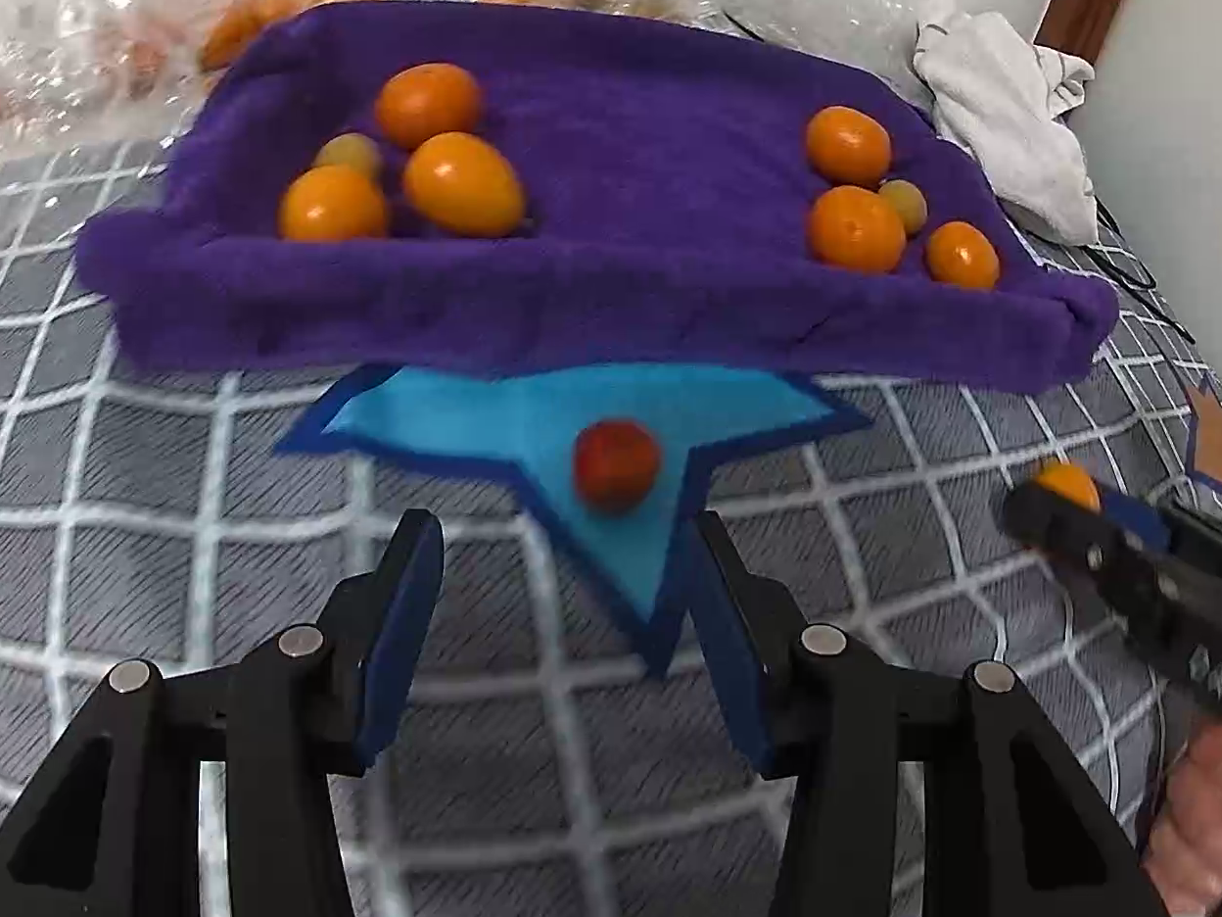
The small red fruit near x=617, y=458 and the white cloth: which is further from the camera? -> The white cloth, by depth.
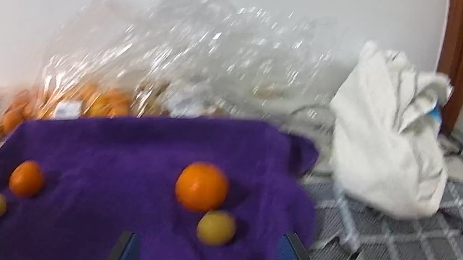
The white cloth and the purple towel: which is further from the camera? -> The purple towel, by depth.
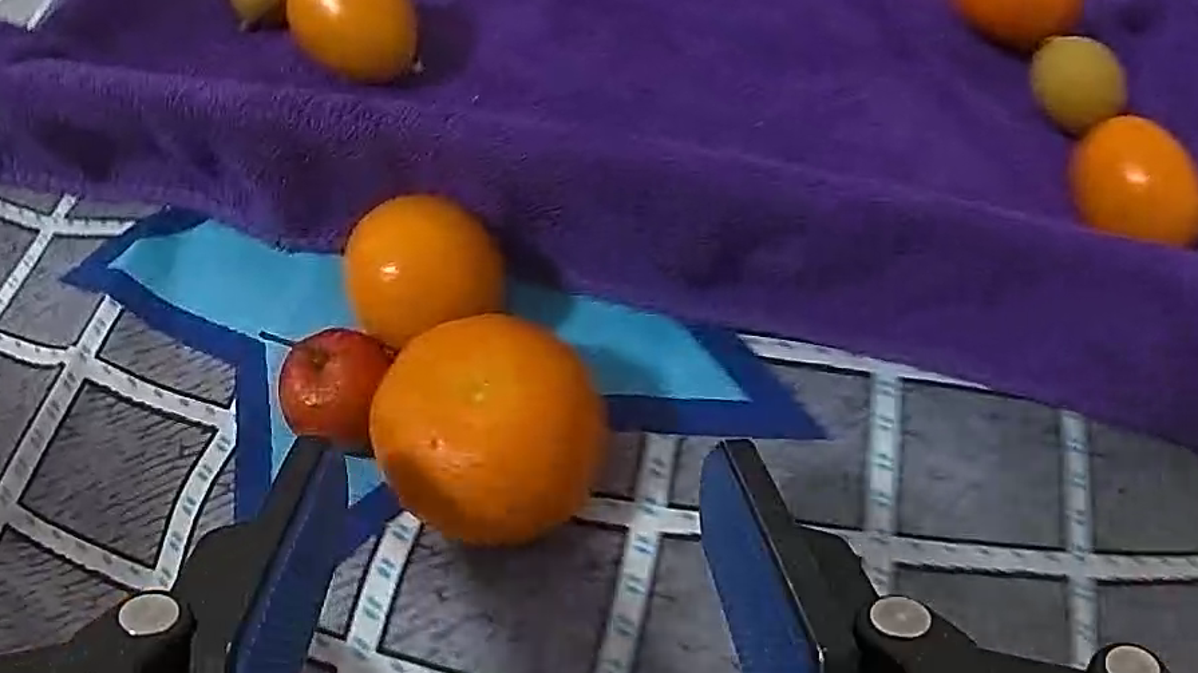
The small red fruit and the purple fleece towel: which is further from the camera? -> The purple fleece towel, by depth.
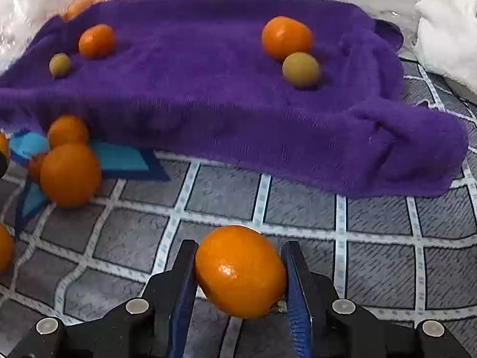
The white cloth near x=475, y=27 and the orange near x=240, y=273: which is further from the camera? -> The white cloth, by depth.
